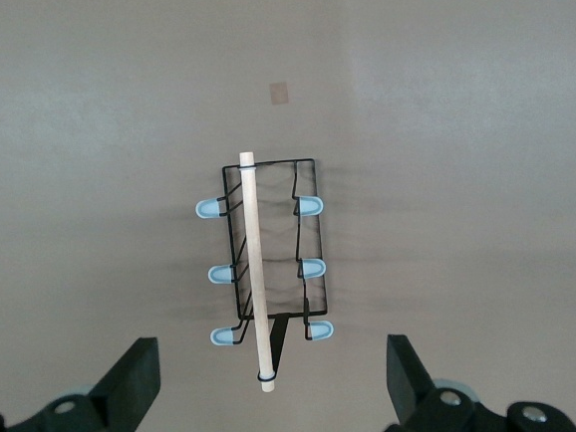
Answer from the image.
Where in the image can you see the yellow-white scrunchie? Not visible.
